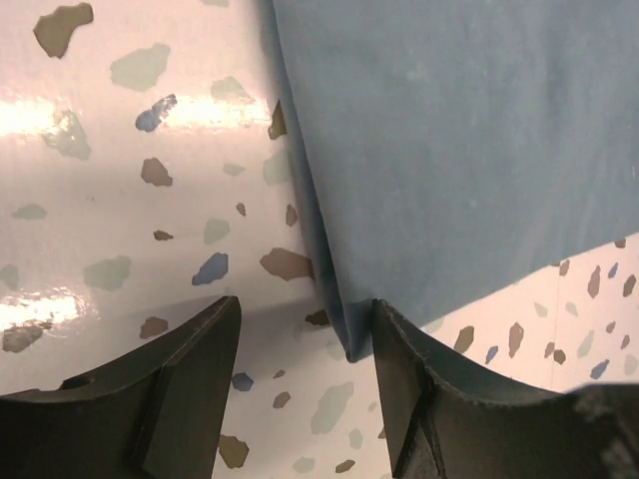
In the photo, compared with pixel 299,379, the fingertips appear higher.
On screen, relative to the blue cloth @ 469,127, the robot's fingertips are lower.
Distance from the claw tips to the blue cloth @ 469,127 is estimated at 10 cm.
